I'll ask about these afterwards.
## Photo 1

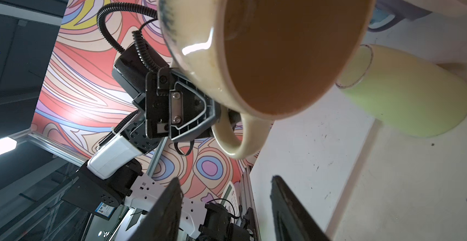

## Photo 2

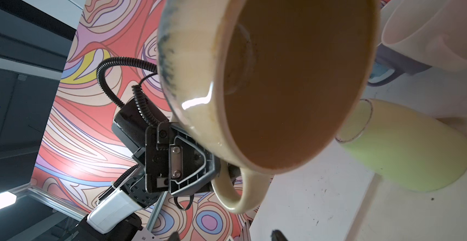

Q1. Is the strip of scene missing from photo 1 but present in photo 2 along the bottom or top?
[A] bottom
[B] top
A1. [B] top

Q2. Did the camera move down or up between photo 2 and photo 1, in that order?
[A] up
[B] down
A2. [B] down

